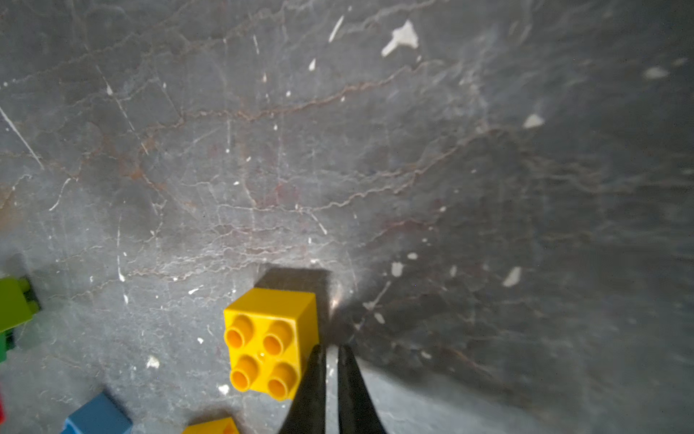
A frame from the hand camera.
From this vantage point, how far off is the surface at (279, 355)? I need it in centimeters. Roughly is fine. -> 9 cm
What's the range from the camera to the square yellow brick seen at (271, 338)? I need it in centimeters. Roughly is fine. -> 9 cm
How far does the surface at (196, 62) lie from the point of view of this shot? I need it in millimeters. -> 102 mm
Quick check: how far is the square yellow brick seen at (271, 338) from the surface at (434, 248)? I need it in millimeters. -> 66 mm
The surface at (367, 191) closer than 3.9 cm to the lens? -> nope
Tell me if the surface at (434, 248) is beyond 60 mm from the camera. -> yep
